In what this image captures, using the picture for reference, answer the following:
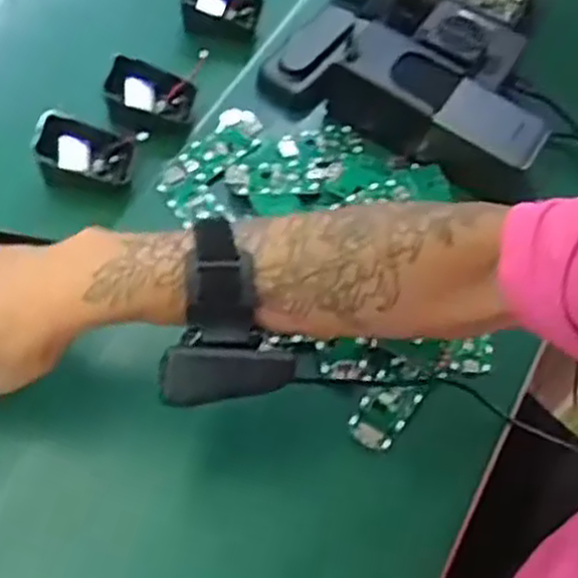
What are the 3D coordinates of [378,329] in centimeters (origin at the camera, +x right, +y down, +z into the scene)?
(4.8, 2.2, 42.8)

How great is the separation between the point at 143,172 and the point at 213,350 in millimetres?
211

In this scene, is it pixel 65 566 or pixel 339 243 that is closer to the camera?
pixel 339 243

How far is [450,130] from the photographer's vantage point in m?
0.580

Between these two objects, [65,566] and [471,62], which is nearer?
[65,566]

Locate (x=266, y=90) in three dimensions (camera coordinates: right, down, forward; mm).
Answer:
(-17, -154, 617)

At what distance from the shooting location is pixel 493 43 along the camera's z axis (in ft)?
2.074

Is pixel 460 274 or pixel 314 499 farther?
pixel 314 499

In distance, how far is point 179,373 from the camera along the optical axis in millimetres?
418

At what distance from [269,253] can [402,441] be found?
16.7cm

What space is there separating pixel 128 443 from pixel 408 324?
0.191 m

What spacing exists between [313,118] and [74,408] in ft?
0.961

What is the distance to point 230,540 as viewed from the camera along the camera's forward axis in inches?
19.53

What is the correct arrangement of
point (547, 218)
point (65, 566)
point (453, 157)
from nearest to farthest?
1. point (547, 218)
2. point (65, 566)
3. point (453, 157)

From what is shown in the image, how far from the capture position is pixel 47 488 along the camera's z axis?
480mm

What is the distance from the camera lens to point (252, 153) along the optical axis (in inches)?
23.34

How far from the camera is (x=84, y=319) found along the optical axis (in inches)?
16.07

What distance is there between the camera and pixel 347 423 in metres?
0.502

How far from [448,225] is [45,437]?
0.888ft

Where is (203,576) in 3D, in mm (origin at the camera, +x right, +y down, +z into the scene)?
(-54, 180, 495)

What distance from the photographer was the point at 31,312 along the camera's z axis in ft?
1.341

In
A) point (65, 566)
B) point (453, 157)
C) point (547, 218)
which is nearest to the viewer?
point (547, 218)

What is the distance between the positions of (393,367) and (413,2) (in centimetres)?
32.2
